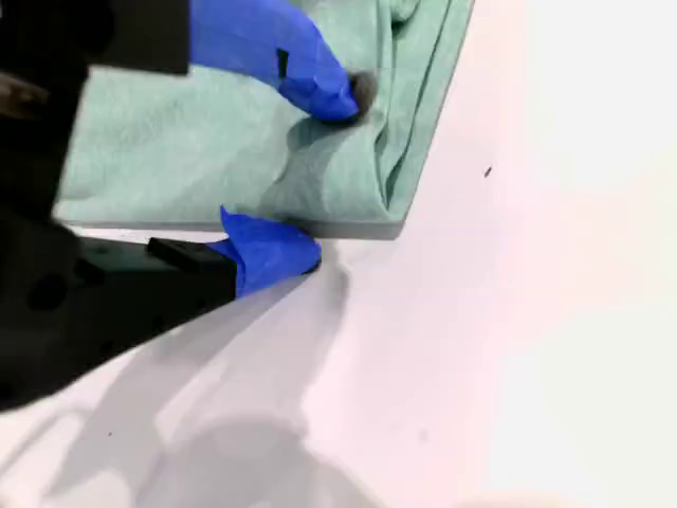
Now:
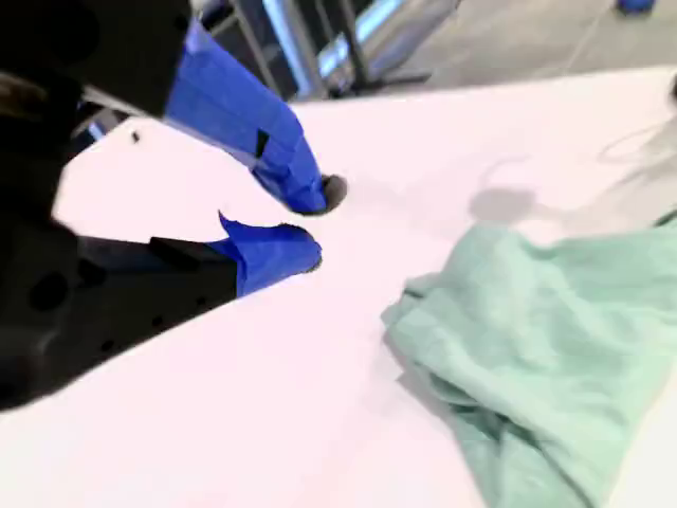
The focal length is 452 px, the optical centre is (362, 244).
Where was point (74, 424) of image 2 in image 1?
out of view
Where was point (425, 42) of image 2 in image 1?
out of view
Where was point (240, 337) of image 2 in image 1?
out of view
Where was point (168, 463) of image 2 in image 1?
out of view
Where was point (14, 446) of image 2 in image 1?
out of view
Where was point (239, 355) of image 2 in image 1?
out of view
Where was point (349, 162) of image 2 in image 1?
out of view
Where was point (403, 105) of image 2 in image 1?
out of view
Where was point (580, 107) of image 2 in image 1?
out of view
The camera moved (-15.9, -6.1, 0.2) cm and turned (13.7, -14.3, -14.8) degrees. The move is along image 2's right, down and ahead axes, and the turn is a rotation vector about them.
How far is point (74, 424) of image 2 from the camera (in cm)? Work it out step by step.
Match in image 1: out of view, so can't triangulate
Depth by eye: about 34.8 cm
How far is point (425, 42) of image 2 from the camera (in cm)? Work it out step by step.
Match in image 1: out of view, so can't triangulate
Depth by eye: about 194.8 cm
